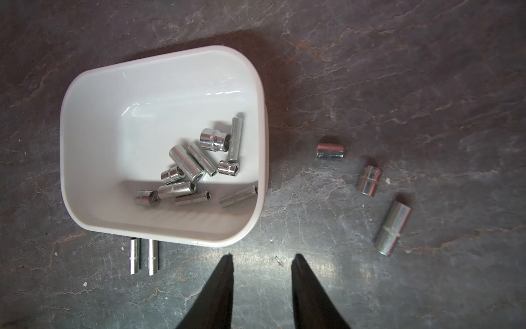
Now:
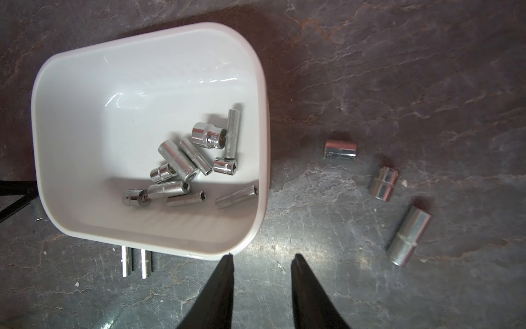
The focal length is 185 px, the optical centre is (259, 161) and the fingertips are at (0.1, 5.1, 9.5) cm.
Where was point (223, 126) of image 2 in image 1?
[228, 131]
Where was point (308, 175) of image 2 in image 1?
[303, 175]
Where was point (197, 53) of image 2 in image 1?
[206, 69]
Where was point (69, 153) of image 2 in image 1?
[89, 157]
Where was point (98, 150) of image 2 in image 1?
[113, 154]
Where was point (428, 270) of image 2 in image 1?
[412, 260]
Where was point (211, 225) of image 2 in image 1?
[215, 221]
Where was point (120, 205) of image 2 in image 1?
[132, 205]
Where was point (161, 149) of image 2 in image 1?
[171, 153]
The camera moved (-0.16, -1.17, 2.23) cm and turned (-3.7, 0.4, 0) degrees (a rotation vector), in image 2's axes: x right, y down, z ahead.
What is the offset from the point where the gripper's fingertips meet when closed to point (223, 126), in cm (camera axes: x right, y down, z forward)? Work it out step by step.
Same point in image 1: (228, 131)
Lens distortion: small
With the camera's turn undone = (228, 131) rotated by (3.7, -0.4, 0) degrees = (226, 119)
Disparity in y = 119 − 126 = -7 px, too small to triangulate
Depth by eye ≈ 19.9 cm
Right of the camera ≈ -3.8 cm
Down from the camera ≈ -3.5 cm
Offset = (right, down, depth) − fingertips = (-3.8, -3.5, 19.9) − (0.1, 5.1, 9.5) = (-3.9, -8.6, 10.4) cm
Between the fingers? no
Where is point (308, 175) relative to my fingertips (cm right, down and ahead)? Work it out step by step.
Same point in image 1: (303, 175)
Lens distortion: small
With the camera's turn undone = (303, 175) rotated by (3.7, -0.4, 0) degrees = (302, 163)
Disparity in y = 163 − 175 = -12 px
Pixels from centre = 163 − 161 = 2 px
Depth = (focal length × move down − pixels from centre × move ahead) / disparity = (185 × (-1.17) − 2 × 2.23) / (-12) = (-216.45 − 4.46) / (-12) = -220.91 / (-12) = 18.4 cm
Right of the camera = (x − centre x) × depth / focal length = (308 − 259) × 18.4 / 185 = 4.9 cm
Down from the camera = (y − centre y) × depth / focal length = (175 − 161) × 18.4 / 185 = 1.4 cm
Offset = (right, down, depth) − fingertips = (4.9, 1.4, 18.4) − (0.1, 5.1, 9.5) = (4.8, -3.7, 8.9) cm
Between the fingers? no
